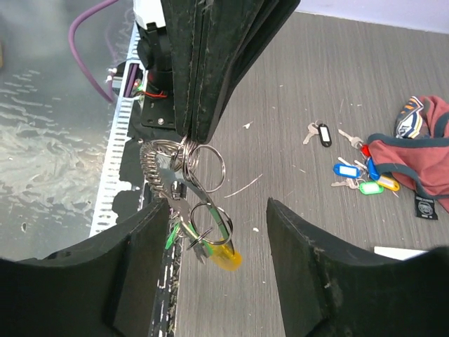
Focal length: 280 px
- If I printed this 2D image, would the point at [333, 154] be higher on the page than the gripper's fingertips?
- Yes.
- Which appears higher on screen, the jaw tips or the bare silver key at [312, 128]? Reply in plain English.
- The bare silver key at [312, 128] is higher in the picture.
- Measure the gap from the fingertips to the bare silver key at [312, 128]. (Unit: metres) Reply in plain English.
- The distance from the fingertips to the bare silver key at [312, 128] is 0.43 metres.
